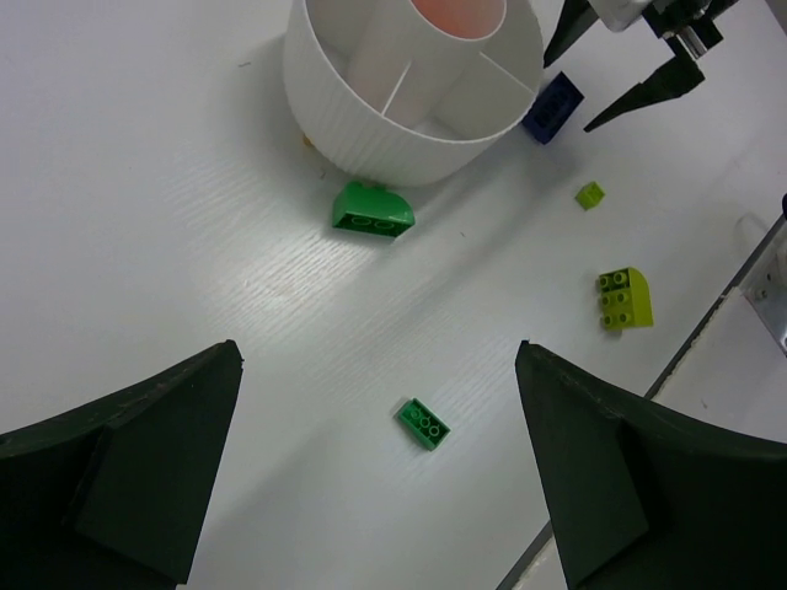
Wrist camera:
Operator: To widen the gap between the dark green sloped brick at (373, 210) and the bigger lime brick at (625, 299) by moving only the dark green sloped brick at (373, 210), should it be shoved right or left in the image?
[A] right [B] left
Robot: B
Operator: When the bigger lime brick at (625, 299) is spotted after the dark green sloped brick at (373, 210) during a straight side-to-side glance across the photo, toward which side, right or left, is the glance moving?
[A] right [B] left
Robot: A
